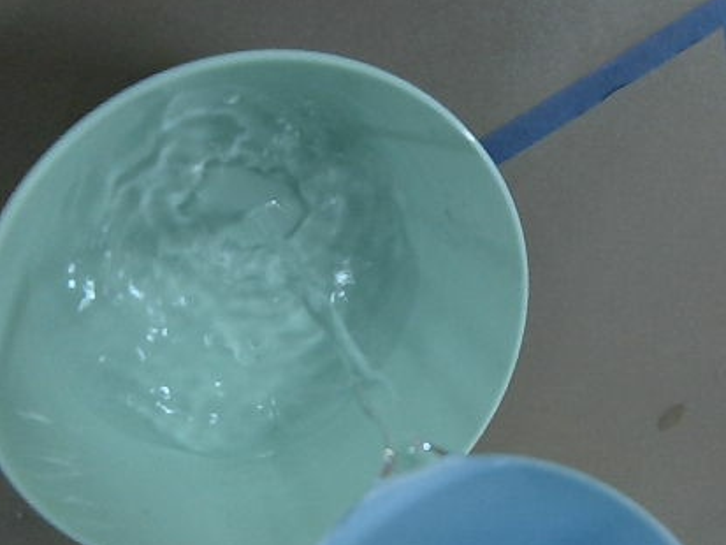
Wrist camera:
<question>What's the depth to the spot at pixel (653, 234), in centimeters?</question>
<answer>25.9 centimeters</answer>
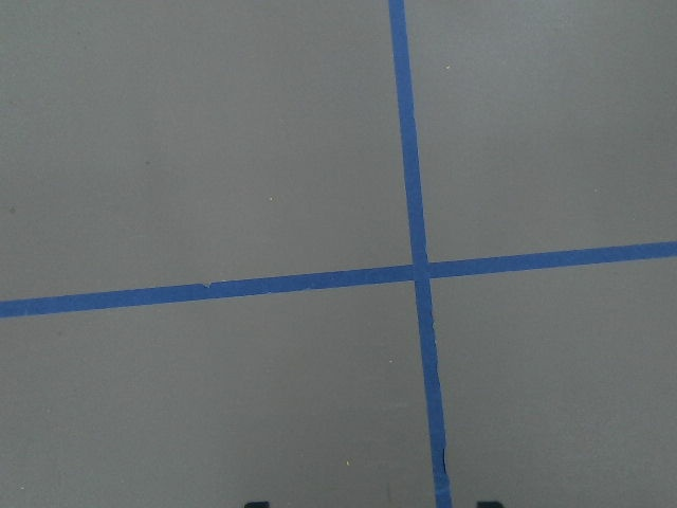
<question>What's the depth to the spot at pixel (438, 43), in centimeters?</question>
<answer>31.9 centimeters</answer>
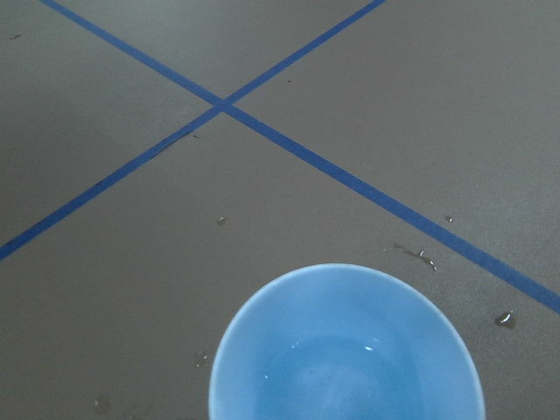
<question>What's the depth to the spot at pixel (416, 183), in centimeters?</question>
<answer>26.3 centimeters</answer>
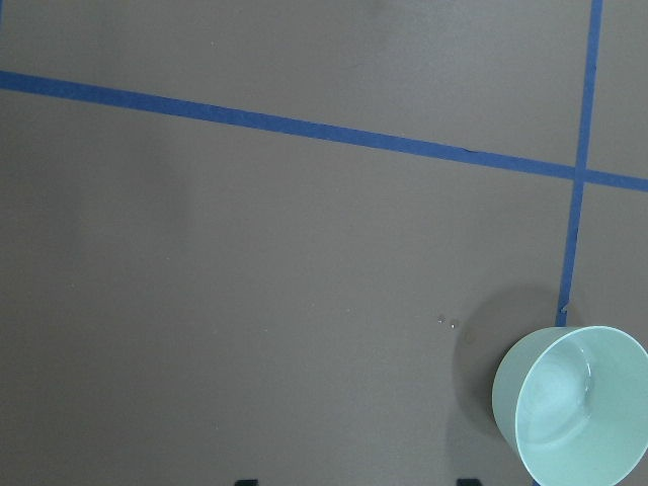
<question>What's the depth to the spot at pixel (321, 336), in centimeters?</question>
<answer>31.9 centimeters</answer>
